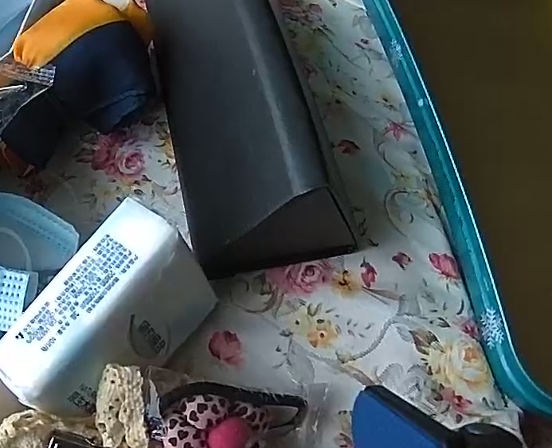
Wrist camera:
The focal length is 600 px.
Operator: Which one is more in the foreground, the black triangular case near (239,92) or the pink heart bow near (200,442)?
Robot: pink heart bow
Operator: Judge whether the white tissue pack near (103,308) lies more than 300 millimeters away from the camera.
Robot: no
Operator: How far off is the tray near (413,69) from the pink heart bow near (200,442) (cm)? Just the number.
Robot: 17.7
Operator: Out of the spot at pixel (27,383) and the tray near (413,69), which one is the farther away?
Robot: tray near (413,69)
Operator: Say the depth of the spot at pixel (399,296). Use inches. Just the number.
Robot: 9.0
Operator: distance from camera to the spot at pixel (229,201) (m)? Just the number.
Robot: 0.202
